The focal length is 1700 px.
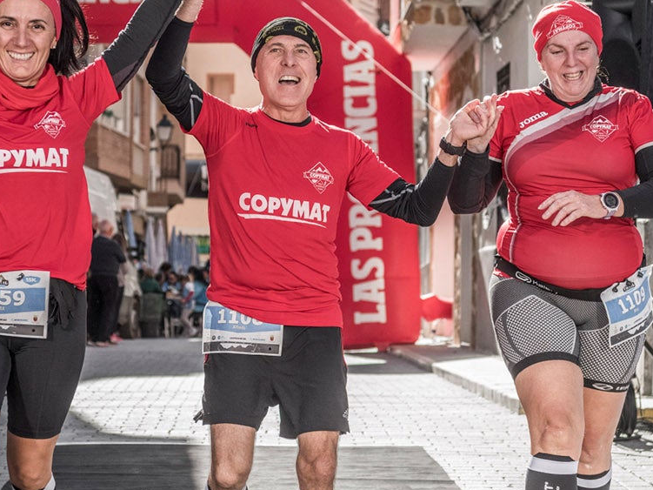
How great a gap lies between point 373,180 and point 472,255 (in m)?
17.2

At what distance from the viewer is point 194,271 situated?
4506 centimetres

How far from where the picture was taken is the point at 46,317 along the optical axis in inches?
191

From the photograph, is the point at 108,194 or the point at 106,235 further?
the point at 108,194

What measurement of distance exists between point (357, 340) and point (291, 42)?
13716 mm

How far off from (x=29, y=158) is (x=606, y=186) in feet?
6.44

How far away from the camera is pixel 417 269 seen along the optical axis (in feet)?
63.6

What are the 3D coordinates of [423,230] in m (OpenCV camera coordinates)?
(1.71, -0.26, 29.95)

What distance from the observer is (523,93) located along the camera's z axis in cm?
590

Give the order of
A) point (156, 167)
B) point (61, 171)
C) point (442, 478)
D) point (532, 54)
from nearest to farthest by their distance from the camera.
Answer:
point (61, 171) → point (442, 478) → point (532, 54) → point (156, 167)

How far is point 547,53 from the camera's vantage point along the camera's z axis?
5776mm

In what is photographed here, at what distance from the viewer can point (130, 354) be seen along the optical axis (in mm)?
20247

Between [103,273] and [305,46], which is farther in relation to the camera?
[103,273]

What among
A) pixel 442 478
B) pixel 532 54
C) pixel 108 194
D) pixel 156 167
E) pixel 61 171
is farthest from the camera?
pixel 156 167

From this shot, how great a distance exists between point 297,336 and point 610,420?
3.64 feet

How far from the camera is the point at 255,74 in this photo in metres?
5.66

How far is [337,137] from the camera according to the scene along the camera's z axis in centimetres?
555

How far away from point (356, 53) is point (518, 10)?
2.15m

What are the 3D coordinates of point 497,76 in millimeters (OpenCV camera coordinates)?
(2087, -2059, 20734)

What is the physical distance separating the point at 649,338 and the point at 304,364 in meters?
8.30

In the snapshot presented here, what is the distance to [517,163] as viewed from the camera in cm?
568

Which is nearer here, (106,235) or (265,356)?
(265,356)

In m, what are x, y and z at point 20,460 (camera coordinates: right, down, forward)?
(-0.89, 0.63, 4.93)
